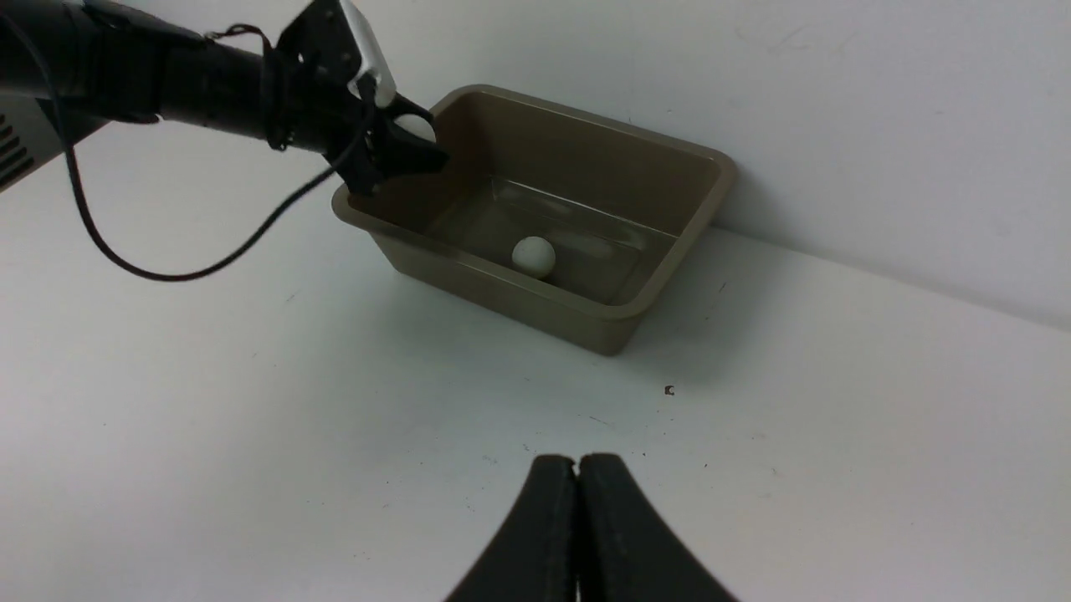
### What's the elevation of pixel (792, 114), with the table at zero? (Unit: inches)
5.6 in

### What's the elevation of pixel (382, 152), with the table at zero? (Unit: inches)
7.0 in

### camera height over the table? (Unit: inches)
20.1 in

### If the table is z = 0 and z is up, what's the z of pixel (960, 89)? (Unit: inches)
7.7 in

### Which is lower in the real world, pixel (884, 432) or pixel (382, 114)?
pixel (884, 432)

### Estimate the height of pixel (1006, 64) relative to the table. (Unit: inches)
8.7 in

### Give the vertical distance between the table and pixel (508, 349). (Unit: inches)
0.0 in

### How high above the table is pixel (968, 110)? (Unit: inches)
7.1 in

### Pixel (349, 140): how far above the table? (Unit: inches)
7.6 in

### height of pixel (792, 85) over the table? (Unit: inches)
6.6 in

